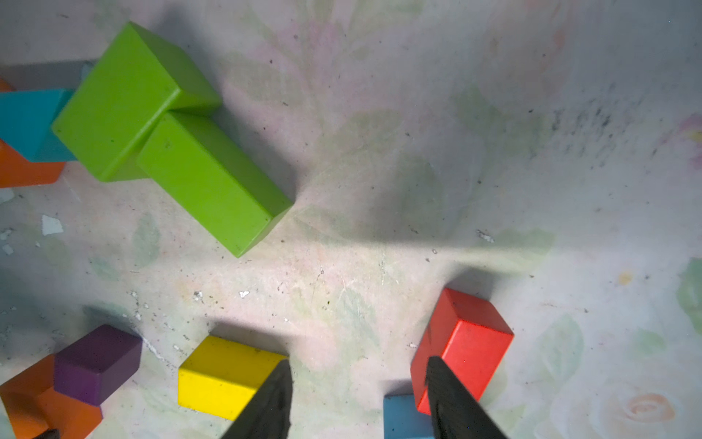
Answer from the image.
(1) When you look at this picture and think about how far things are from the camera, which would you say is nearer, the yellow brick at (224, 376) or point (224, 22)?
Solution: point (224, 22)
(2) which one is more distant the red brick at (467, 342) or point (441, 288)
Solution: point (441, 288)
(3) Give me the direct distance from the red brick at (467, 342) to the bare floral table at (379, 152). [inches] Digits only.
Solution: 4.0
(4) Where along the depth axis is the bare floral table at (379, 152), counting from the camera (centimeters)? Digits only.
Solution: 13.0
